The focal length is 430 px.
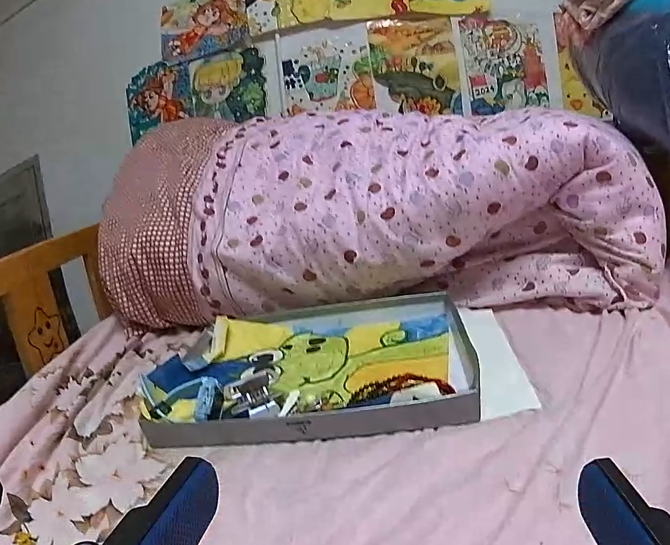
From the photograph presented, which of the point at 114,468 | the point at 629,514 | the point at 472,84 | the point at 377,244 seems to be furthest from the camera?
the point at 472,84

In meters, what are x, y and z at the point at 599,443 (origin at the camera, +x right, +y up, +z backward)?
(0.201, -0.127, -0.267)

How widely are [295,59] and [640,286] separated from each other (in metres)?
1.13

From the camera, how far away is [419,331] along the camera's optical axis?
538mm

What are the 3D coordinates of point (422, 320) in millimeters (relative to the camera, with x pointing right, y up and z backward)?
(115, -62, -561)

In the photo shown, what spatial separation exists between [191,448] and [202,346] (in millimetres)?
204

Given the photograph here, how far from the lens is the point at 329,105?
123.9cm

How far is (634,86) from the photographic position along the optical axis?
0.47 metres

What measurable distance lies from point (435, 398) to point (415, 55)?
3.715ft

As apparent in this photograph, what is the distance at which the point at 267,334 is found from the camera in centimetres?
60.4

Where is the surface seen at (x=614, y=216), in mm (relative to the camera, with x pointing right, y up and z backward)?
(351, 84, -468)

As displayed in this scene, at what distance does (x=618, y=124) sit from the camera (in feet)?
1.80

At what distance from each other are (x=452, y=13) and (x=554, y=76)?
0.37m

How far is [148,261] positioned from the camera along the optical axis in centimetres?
65.9

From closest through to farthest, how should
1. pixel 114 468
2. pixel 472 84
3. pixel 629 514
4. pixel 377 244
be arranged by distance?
pixel 629 514
pixel 114 468
pixel 377 244
pixel 472 84

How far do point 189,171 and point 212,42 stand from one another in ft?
2.54

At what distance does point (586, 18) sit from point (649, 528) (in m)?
0.76

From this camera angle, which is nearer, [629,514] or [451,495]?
[629,514]

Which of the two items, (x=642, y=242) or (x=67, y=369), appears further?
(x=67, y=369)

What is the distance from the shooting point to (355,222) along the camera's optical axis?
570 millimetres

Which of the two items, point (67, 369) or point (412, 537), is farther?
point (67, 369)

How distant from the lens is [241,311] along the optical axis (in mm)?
640

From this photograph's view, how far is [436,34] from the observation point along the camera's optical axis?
1.15 m
